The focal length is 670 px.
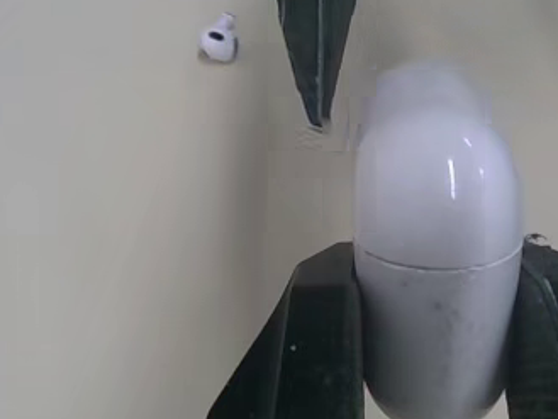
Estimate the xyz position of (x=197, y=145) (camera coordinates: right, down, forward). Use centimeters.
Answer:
(-2.9, -2.3, 24.6)

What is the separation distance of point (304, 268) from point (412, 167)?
0.74 inches

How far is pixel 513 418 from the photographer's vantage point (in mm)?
75

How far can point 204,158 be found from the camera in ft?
0.794

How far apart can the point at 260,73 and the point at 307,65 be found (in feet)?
0.519

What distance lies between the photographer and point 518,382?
0.074 meters

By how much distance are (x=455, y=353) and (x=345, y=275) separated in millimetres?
15

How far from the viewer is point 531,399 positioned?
7.0 centimetres

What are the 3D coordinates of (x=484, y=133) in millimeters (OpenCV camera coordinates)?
(23, -9, 74)

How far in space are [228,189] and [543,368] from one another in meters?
0.174

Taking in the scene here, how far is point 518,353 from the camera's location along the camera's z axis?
0.245 feet

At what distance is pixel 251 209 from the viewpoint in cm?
22.7

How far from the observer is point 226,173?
0.237 m

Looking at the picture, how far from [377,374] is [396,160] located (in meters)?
0.026

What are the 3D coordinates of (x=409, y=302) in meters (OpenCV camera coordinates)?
(0.014, 0.010, 0.072)

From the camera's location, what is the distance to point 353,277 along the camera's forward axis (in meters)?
0.078

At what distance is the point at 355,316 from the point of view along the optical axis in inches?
2.83

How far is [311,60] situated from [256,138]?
13.7cm
